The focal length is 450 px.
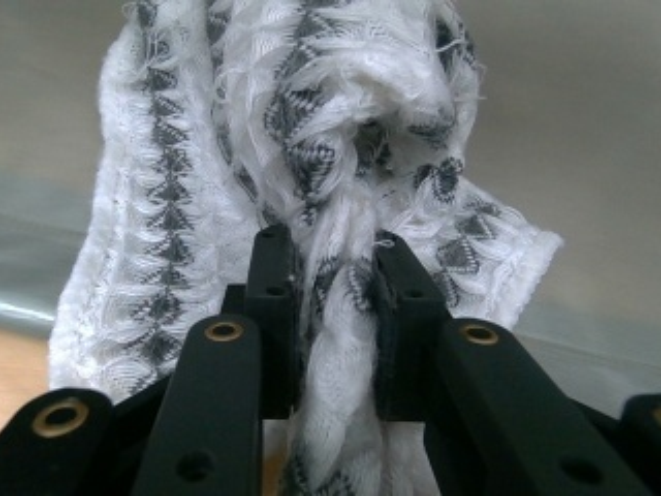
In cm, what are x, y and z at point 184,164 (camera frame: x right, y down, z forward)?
(-3.6, -2.0, 10.7)

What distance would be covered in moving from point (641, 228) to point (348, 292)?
0.397 ft

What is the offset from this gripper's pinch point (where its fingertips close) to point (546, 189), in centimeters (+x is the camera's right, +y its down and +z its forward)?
(7.4, -2.8, 4.5)

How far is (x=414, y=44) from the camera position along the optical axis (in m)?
0.094

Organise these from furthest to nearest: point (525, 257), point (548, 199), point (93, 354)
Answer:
point (548, 199) → point (525, 257) → point (93, 354)

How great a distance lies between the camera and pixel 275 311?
0.254ft

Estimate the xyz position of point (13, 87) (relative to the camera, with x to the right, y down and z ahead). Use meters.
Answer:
(-0.101, -0.051, 0.134)

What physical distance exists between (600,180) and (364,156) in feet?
0.358

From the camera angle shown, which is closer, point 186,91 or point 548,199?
point 186,91

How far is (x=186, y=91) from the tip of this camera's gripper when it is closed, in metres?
0.062

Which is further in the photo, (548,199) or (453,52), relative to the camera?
(548,199)

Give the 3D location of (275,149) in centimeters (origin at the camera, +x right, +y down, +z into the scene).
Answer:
(-1.2, -2.1, 9.5)

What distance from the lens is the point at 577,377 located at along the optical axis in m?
0.106

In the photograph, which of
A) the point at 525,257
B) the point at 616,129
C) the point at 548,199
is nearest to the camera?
the point at 525,257

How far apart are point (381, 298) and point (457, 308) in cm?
2.4

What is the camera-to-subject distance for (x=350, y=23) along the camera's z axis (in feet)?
0.306

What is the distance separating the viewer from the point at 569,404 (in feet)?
0.198

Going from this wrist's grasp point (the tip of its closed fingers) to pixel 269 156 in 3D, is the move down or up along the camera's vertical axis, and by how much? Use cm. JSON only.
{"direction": "up", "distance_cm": 2.8}

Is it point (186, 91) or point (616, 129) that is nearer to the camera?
point (186, 91)

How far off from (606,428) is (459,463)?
0.068 ft

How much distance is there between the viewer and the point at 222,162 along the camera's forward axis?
0.108m

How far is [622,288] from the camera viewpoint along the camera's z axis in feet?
0.465

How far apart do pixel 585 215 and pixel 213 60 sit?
12.6 centimetres

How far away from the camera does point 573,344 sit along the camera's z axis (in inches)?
4.81

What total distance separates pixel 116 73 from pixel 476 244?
4.27 inches

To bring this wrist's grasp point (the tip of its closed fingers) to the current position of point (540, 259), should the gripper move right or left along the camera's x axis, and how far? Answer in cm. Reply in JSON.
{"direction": "right", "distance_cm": 5.0}

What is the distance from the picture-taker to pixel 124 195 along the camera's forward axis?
0.101 metres
